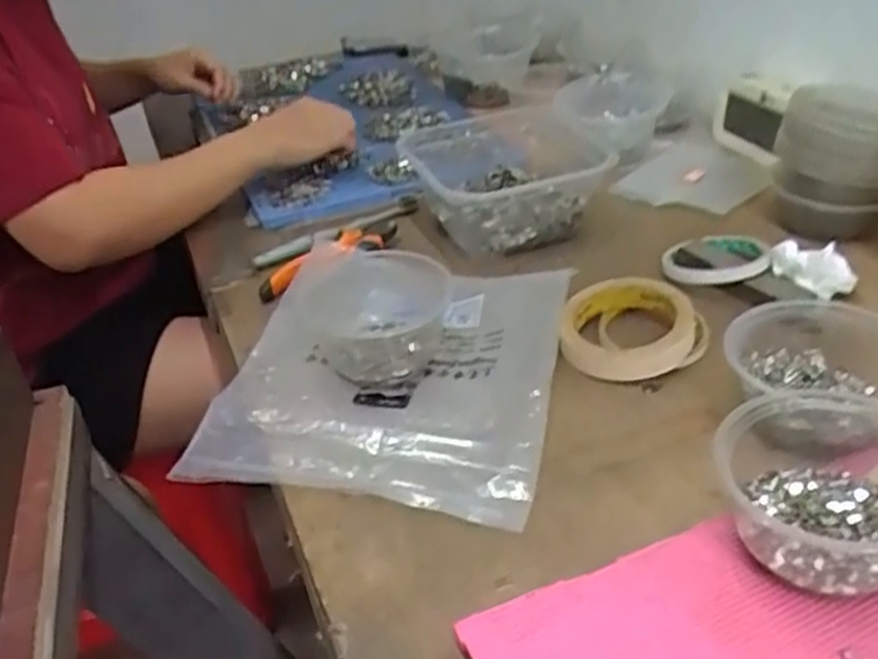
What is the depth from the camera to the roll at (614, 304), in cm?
61.2
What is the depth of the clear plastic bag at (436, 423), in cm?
60.0
